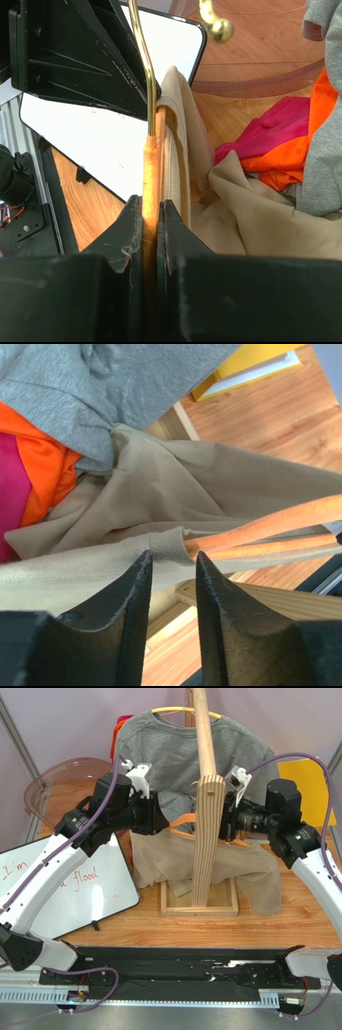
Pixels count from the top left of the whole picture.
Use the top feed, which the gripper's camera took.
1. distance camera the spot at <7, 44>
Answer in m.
0.17 m
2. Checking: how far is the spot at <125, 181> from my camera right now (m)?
0.51 m
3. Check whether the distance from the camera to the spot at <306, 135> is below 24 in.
yes
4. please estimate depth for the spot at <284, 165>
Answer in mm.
378 mm
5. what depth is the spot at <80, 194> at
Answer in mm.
584 mm
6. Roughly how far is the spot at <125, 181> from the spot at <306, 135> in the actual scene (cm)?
28 cm
